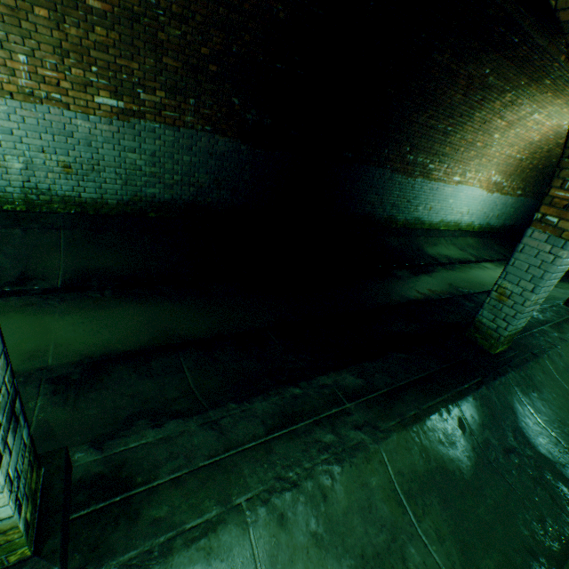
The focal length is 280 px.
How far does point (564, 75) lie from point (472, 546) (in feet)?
26.2

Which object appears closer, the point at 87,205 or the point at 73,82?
the point at 73,82

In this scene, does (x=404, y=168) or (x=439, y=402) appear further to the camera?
(x=404, y=168)

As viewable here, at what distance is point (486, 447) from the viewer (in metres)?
2.96

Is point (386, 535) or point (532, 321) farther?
point (532, 321)

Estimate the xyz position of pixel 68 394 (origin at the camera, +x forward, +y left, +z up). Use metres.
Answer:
(2.63, 2.00, -1.02)

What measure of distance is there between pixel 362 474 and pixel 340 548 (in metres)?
0.50

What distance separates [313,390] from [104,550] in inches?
73.2

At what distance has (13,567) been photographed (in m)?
1.28

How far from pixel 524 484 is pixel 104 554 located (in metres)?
3.59

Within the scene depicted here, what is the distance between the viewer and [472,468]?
2744 mm

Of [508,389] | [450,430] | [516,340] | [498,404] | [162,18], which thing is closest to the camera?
[450,430]

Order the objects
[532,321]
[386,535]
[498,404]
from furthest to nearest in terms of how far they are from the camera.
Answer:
[532,321] → [498,404] → [386,535]

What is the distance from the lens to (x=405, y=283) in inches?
283

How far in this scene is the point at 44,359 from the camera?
10.1 ft

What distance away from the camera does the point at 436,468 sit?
2598 mm

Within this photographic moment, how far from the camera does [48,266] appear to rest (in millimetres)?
4312

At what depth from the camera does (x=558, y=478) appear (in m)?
2.95

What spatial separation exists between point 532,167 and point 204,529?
15416 mm

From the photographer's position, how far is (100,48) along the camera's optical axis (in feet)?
13.1

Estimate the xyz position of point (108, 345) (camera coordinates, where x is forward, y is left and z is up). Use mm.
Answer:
(3439, 2123, -736)

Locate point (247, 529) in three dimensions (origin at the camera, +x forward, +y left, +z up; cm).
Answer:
(179, 23, -155)

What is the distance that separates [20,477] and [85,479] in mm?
681
